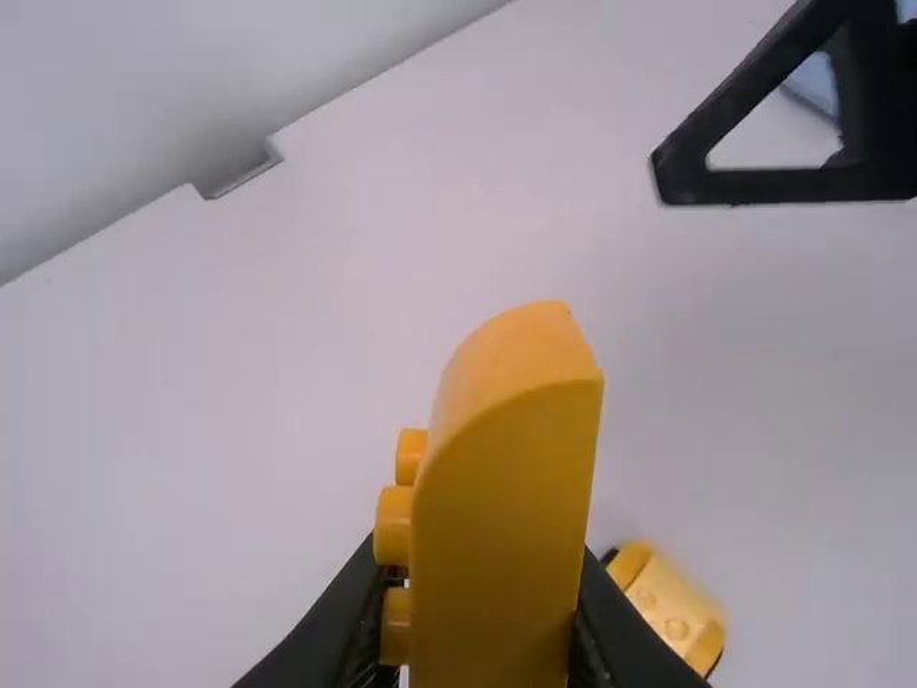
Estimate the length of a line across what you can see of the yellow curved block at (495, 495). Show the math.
True span: about 2.0 cm
Edge pixels: (414, 486), (588, 507)
Apparent span = sqrt((588 - 414)^2 + (507 - 486)^2) = 175 px
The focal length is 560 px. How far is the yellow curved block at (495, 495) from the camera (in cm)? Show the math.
Depth = focal length * true span / apparent span = 560 * 2.0 / 175 = 6.4 cm
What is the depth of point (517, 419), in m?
0.06
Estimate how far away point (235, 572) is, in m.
0.29
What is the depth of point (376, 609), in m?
0.07
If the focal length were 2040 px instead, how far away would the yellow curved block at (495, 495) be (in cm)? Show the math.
Depth = focal length * true span / apparent span = 2040 * 2.0 / 175 = 23.3 cm
